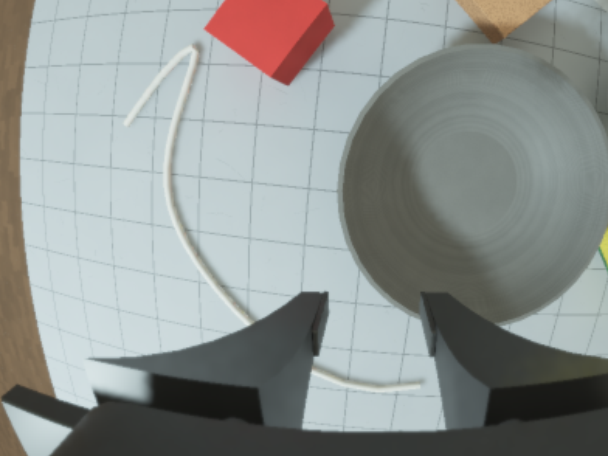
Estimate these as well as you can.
The difference in camera distance, the bowl located at 476,183 minus the block located at 272,22, is 4.8 cm.
The estimated depth of the spot at pixel 523,295 from the camera is 23.0 cm.
A string stretched from the spot at pixel 256,231 to the bowl located at 476,183 would measure 15.5 cm.
The spot at pixel 275,193 has a depth from the camera of 27.8 cm.
Straight-line distance, the spot at pixel 244,64 to the block located at 272,22: 6.2 cm.
